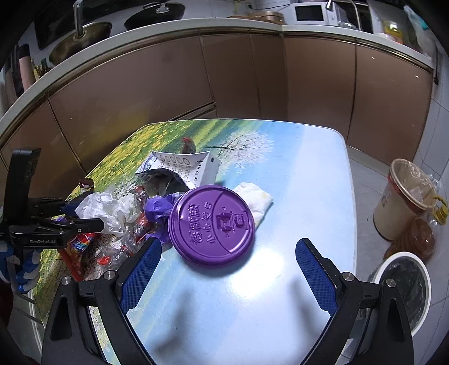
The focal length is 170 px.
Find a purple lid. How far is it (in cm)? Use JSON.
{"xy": [212, 226], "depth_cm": 15.1}
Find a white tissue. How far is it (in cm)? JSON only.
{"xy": [257, 196], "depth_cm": 19.3}
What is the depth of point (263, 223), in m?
0.18
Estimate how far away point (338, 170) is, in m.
0.22
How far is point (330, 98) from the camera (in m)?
0.76
